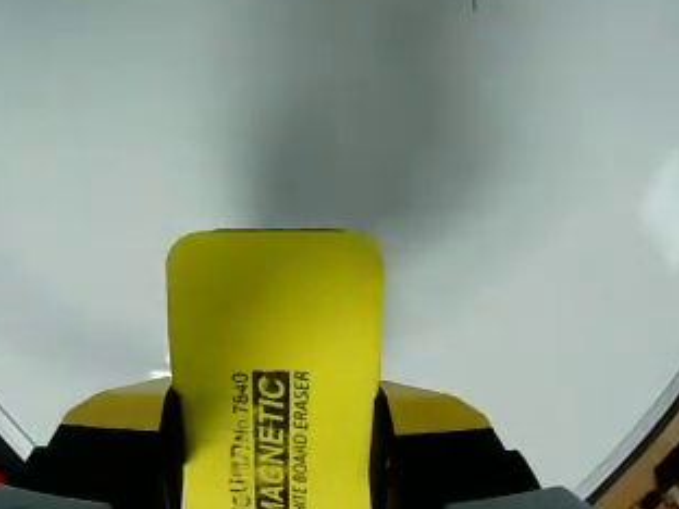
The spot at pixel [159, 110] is 0.000 m above the table.
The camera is 0.196 m above the table.
